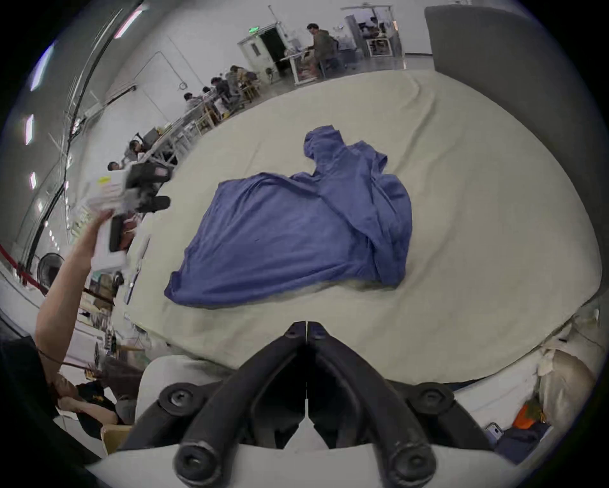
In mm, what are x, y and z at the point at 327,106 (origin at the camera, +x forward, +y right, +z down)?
(582, 89, -542)

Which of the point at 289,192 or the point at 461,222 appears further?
the point at 289,192

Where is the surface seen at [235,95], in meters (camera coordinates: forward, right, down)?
(3.247, -1.693, -3.628)

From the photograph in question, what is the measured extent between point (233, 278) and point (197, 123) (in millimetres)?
5436

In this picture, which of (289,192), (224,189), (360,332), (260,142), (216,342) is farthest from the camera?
(260,142)

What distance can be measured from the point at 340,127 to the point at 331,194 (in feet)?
0.989

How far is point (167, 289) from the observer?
37.5cm

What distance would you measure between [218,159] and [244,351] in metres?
0.746

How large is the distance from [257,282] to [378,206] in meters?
0.227

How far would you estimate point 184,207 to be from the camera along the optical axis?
23.01 inches

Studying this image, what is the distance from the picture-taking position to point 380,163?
0.320 m

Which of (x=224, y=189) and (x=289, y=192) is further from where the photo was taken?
(x=224, y=189)

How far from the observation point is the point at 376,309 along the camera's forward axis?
0.709ft

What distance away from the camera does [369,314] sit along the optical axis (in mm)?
216

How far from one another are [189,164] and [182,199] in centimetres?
43.4

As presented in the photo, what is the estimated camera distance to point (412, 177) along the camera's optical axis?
11.36 inches

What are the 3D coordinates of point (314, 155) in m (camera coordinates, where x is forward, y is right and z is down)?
(0.401, 0.023, -0.211)

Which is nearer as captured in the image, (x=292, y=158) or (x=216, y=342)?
(x=216, y=342)

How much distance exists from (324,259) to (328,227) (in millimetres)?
58

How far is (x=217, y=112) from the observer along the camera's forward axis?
3556 millimetres

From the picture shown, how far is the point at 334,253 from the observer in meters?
0.270

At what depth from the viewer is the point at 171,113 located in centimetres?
505.7

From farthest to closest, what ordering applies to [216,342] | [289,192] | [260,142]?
[260,142] > [289,192] > [216,342]
